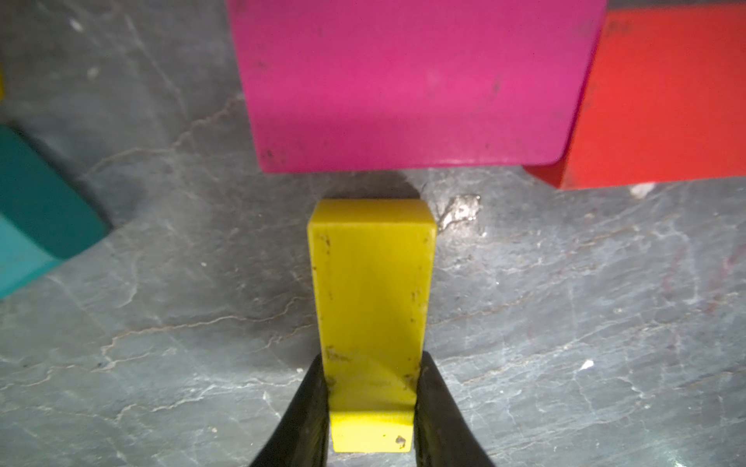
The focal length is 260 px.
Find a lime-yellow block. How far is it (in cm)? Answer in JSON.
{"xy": [371, 239], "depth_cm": 5.9}
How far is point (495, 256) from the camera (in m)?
0.08
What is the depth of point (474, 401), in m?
0.11
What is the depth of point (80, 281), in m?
0.08
